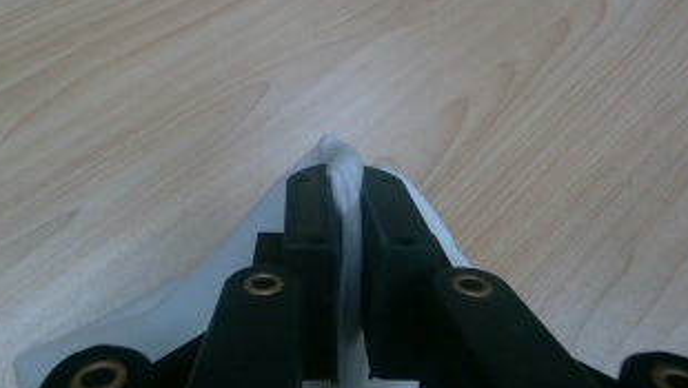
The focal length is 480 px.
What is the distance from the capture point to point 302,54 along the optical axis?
0.739 feet

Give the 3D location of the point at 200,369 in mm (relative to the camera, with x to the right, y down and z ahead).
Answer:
(-16, 20, 53)

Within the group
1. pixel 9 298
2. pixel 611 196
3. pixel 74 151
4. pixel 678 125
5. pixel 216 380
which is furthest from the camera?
pixel 678 125

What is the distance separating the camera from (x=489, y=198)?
0.211m

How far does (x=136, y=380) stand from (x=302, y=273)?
0.030 m

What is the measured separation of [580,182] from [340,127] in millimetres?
108

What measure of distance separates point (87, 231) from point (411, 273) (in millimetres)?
147

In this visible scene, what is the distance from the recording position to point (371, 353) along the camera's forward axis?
82mm

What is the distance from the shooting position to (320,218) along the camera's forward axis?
8.6cm

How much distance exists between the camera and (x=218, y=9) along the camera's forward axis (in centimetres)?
22.8

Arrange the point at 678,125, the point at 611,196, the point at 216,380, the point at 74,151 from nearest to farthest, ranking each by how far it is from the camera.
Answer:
the point at 216,380
the point at 74,151
the point at 611,196
the point at 678,125

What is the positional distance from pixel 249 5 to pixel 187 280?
0.464 feet

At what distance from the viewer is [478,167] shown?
216mm

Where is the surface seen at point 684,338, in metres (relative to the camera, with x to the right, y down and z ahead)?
(0.129, 0.055, 0.201)

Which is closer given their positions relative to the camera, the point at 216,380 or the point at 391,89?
the point at 216,380

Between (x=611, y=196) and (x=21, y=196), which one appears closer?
(x=21, y=196)

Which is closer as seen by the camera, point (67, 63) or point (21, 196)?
point (21, 196)

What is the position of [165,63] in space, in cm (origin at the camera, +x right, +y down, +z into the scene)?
(-8.2, -6.0, 21.1)

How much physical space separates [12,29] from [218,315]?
0.219 metres

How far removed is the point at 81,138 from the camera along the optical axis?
0.624 feet

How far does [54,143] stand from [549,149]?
0.215 m

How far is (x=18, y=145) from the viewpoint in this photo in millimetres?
184

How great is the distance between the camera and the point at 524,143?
0.226m
